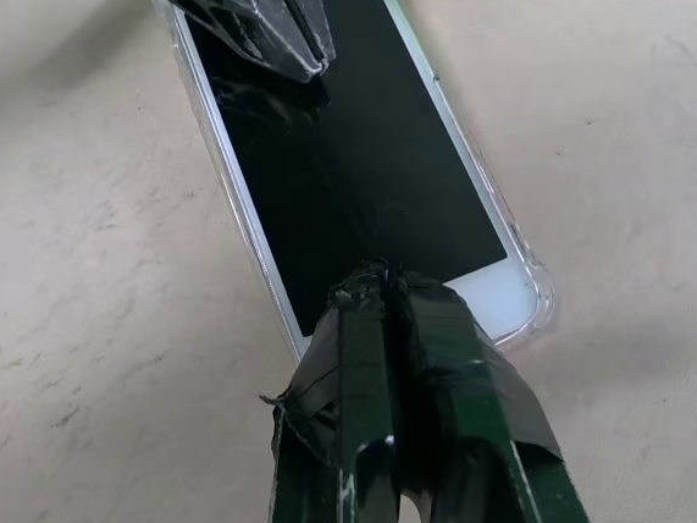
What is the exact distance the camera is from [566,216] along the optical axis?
0.114 m

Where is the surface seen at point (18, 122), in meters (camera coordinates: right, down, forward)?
(-0.089, -0.038, 0.126)

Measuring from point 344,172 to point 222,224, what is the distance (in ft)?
0.107

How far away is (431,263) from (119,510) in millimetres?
92

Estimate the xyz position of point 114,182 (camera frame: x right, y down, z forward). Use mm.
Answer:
(-61, -21, 122)

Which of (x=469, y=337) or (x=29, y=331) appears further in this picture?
(x=29, y=331)

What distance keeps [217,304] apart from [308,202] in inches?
1.30

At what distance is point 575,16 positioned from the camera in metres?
0.121

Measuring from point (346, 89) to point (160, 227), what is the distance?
58 millimetres

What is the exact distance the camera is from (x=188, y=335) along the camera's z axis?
0.115m

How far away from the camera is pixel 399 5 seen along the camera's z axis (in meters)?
0.125

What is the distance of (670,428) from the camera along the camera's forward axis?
0.344ft

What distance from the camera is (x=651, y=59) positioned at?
0.118 metres

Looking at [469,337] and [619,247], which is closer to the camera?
[469,337]

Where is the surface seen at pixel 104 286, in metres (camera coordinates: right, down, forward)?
(-0.061, 0.006, 0.118)

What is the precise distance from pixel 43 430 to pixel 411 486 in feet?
0.312

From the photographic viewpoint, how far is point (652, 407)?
106 mm

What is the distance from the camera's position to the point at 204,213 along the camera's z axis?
11.9cm

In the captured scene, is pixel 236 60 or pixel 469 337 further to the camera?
pixel 236 60

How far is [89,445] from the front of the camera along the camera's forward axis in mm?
112

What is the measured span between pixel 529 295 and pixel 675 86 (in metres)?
0.063
